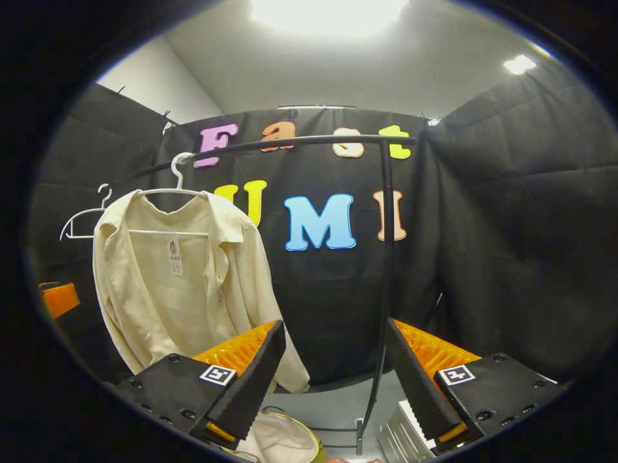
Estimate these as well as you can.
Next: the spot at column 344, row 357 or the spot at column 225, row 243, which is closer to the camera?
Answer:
the spot at column 225, row 243
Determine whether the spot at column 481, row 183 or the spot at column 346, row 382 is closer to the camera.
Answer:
the spot at column 481, row 183
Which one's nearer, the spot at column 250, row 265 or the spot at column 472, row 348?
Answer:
the spot at column 250, row 265
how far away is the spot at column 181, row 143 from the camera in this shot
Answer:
43.9 inches
